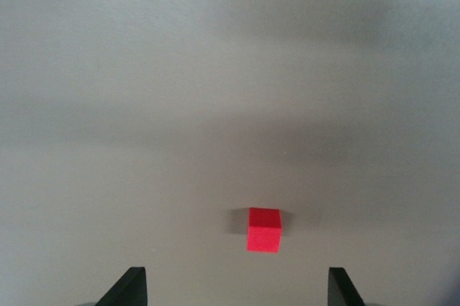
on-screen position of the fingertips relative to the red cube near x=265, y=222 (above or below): below
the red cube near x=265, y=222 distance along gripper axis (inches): 7
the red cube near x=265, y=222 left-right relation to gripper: right
